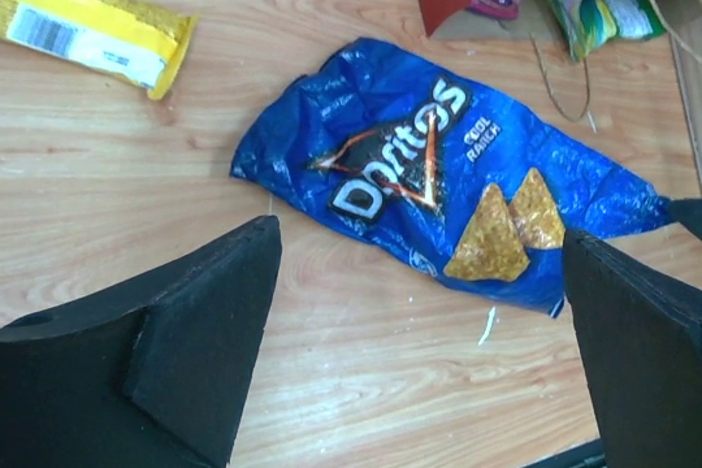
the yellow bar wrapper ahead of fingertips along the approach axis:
17.2 centimetres
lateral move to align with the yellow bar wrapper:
Left 21.5 centimetres
